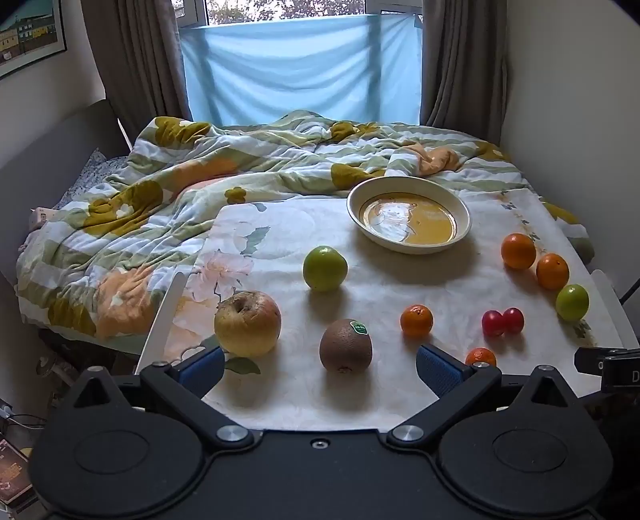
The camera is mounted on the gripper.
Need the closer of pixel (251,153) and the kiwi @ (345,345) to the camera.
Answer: kiwi @ (345,345)
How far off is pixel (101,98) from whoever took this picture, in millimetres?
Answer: 1084
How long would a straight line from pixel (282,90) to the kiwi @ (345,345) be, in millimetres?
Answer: 1551
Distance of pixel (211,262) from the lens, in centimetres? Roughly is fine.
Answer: 42
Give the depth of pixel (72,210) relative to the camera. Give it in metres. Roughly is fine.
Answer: 0.72
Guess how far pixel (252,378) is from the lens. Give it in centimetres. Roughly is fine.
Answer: 30
